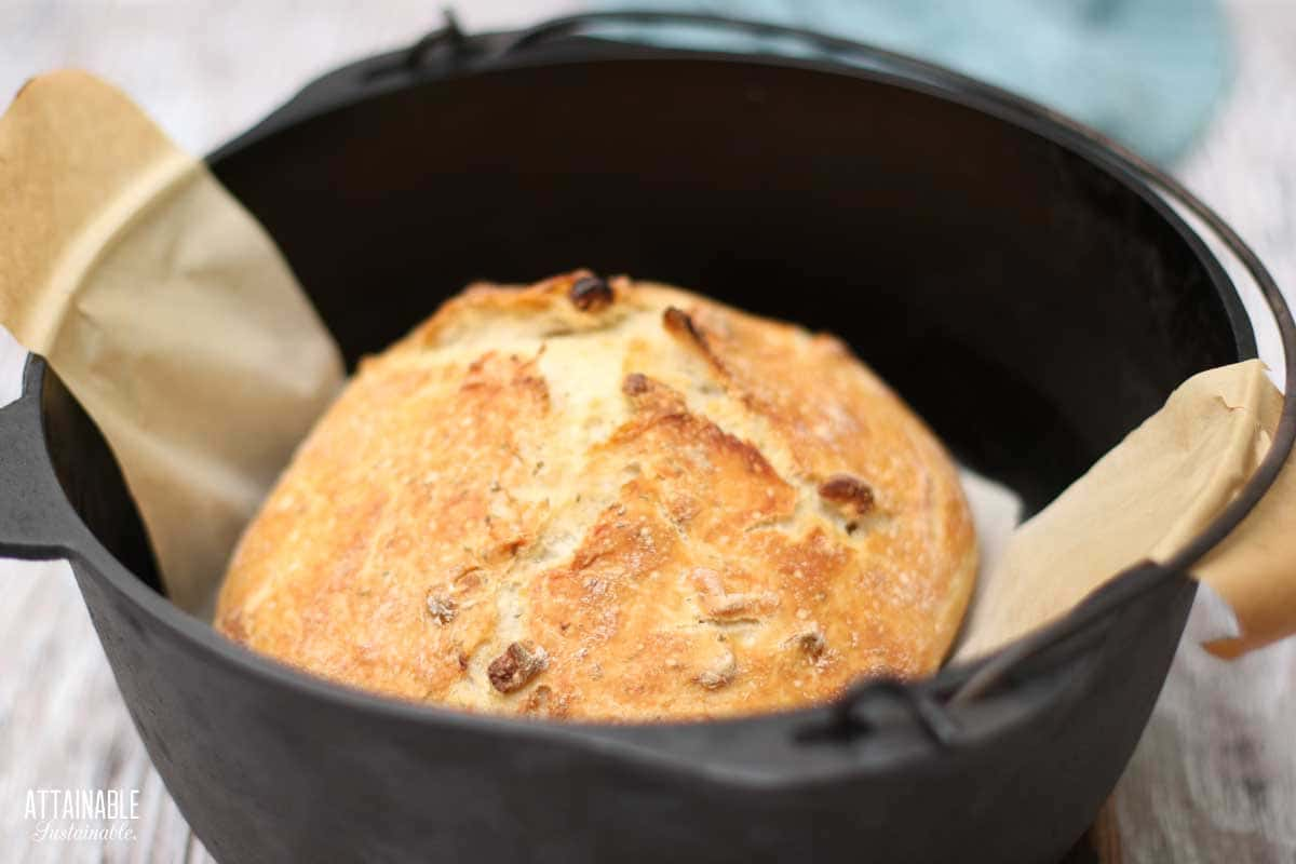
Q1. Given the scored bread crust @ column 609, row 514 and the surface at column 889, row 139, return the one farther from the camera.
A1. The surface at column 889, row 139.

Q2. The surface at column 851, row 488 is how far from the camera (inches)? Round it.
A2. ~20 in.

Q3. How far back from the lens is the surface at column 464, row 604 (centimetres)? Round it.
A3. ~48 cm.

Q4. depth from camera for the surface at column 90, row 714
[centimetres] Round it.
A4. ~58 cm.

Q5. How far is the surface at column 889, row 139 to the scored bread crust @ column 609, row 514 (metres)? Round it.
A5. ~0.17 m.

